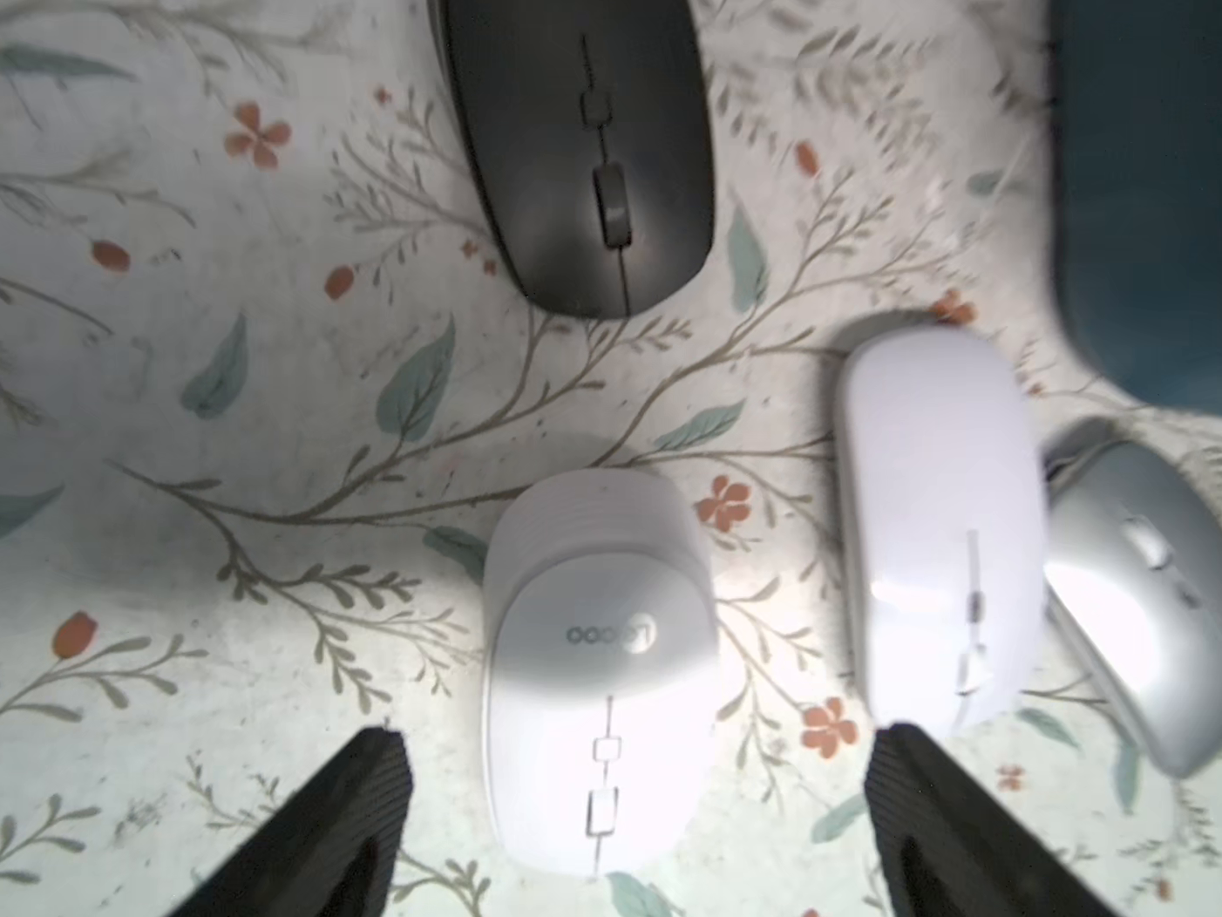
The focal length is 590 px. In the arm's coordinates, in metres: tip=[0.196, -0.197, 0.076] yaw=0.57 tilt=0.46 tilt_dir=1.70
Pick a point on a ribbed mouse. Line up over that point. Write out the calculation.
Ribbed mouse: at (602, 671)
Where the gripper would land: (594, 656)
Gap right in the picture: about 0.001 m
Gap up in the picture: about -0.003 m
Picture right, in the arm's axes = (cos(yaw), sin(yaw)) = (cos(0.57), sin(0.57)) = (0.842, 0.540)
Picture up, in the arm's axes = (-sin(yaw), cos(yaw)) = (-0.540, 0.842)
Move = gap right * picture right + gap up * picture up = 0.001 * (0.842, 0.540) + (-0.003) * (-0.540, 0.842) = (0.002, -0.002) m
Goal = tip + move = (0.196, -0.197) + (0.002, -0.002) = (0.198, -0.199) m
Distance to move = sqrt(0.002^2 + (-0.002)^2) = 0.003 m
Lined up to begin with (within 0.02 m)? 0.003 < 0.02, so yes
